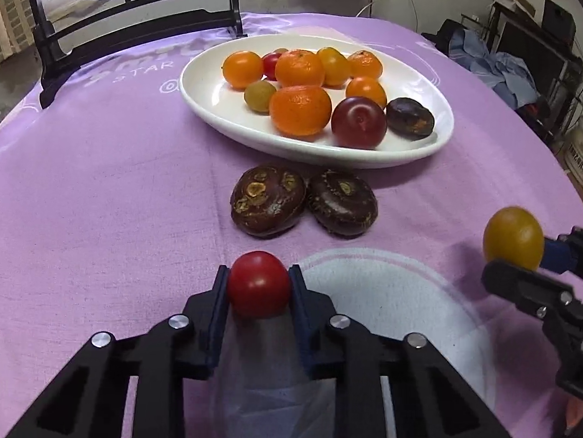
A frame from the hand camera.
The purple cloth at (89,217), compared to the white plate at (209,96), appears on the left side in the image.
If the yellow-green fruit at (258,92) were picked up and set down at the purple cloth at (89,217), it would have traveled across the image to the left.
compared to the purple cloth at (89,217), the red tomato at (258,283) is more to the right in this shot.
